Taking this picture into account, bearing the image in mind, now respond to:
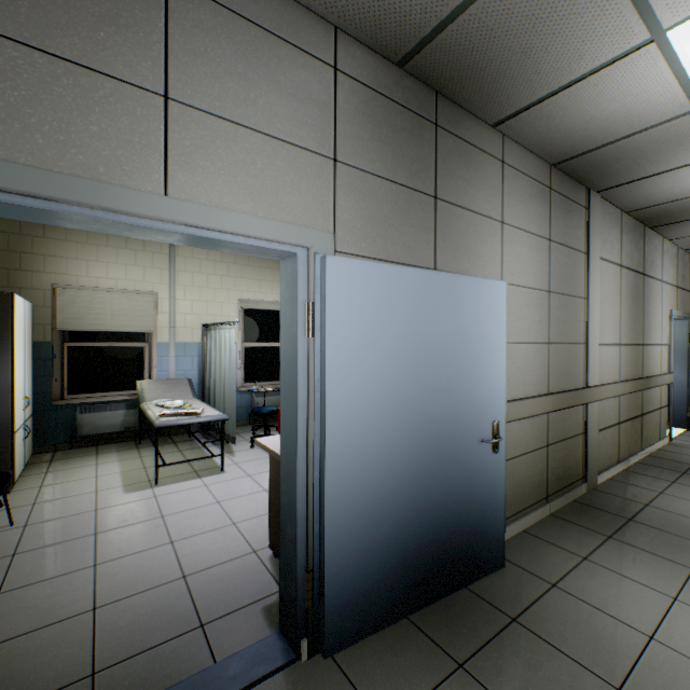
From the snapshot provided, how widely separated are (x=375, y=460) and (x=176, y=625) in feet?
4.88

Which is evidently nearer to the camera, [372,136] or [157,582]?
[372,136]

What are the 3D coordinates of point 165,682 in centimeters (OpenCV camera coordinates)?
(-85, 160, 163)

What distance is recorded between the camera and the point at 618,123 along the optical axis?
8.60ft

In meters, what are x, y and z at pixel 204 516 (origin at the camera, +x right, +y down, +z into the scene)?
(-1.30, 1.59, 3.18)

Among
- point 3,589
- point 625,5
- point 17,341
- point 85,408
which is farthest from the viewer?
point 85,408

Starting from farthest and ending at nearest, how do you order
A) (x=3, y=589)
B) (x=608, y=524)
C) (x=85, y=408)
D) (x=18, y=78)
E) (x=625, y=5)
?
(x=85, y=408), (x=608, y=524), (x=3, y=589), (x=625, y=5), (x=18, y=78)

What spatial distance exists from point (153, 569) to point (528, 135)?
435 centimetres

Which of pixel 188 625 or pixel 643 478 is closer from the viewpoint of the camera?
pixel 188 625

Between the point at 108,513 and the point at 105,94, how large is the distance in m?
3.45

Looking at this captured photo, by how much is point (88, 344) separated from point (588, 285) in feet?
22.4

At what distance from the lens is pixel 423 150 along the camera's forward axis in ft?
7.39

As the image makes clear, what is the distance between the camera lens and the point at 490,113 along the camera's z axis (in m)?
2.52

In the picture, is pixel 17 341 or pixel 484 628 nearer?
pixel 484 628

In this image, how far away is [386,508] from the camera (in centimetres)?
192

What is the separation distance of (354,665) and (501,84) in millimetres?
3468

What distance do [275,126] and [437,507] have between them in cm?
228

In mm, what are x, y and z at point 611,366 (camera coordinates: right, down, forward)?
(3281, 259, 4242)

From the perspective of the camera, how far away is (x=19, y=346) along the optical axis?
387cm

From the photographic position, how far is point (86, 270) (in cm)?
525

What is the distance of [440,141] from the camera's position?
2350 mm

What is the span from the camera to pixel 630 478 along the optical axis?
4152mm

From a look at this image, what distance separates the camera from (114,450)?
5.12 m
